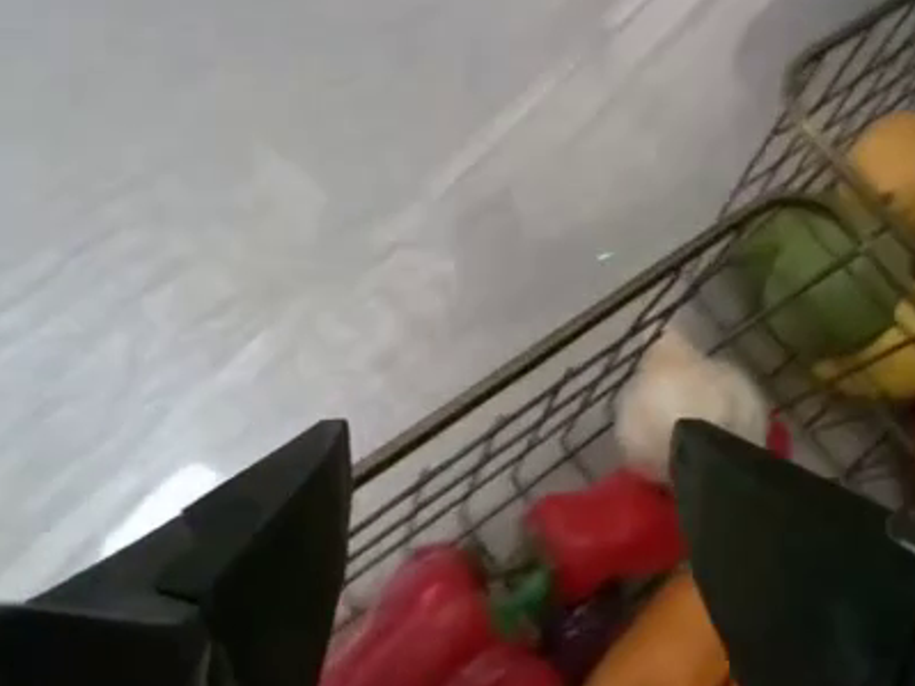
Question: What's the approach distance from the fingertips to the yellow fruit at x=911, y=152? A rough figure will do. Tell me briefly.
Answer: Roughly 9 inches ahead of the tips.

Question: Hey, is the hand aimed at the small red pepper at x=423, y=632 to within about 2 inches?
Answer: No.

Question: Ignoring left-right and up-down, how far ahead of the fingers along the tool axis is the small red pepper at x=423, y=632? A rough figure will do. Answer in a sentence.
Answer: That'd be 3 inches.

Question: Can you see if the yellow fruit at x=911, y=152 is left of the fingertips?
Answer: No.

